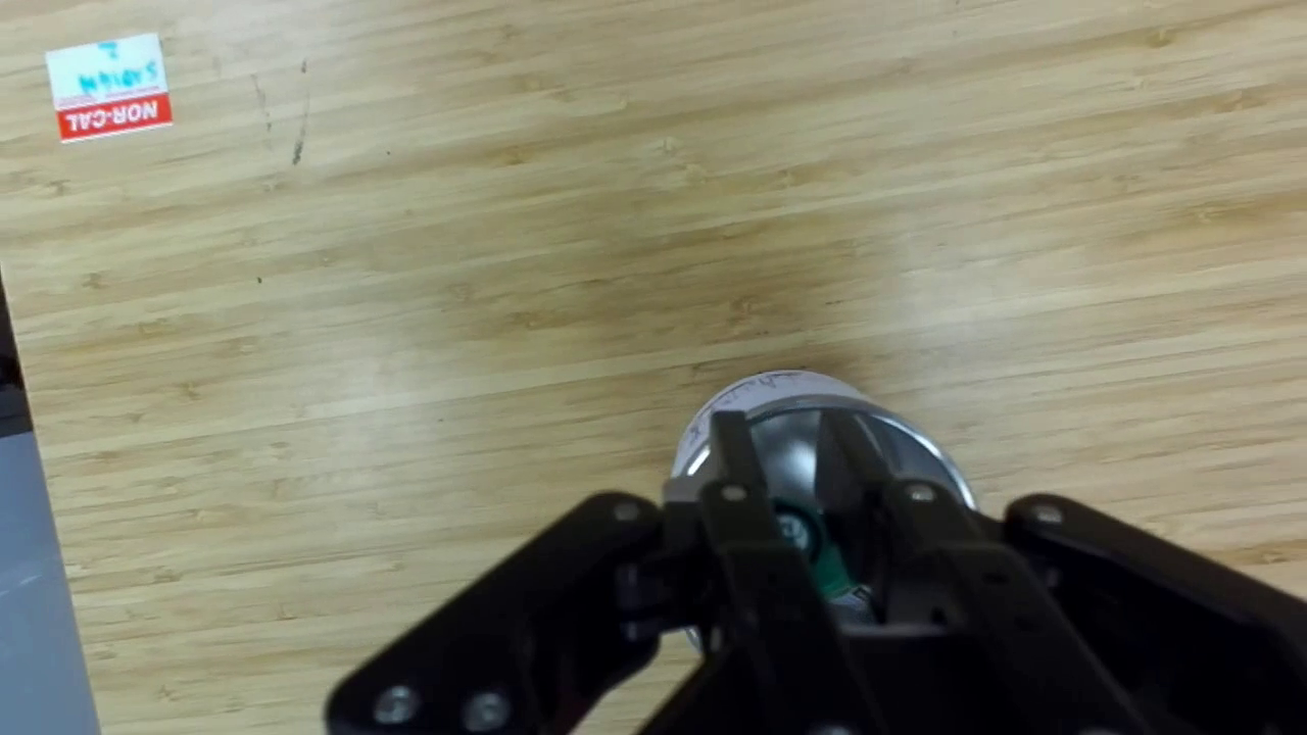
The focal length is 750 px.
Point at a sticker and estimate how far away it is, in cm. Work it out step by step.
Location: (111, 91)
Edge pixels: (52, 97), (165, 78)
Size in pixels = √((165 - 52)² + (97 - 78)²) = 115 px
True size ≈ 4.8 cm
Depth = focal length · true size / size in pixels = 750 · 4.8 / 115 = 31.3 cm
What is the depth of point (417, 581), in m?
0.305
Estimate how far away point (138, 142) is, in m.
0.300
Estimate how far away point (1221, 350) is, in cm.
27.1
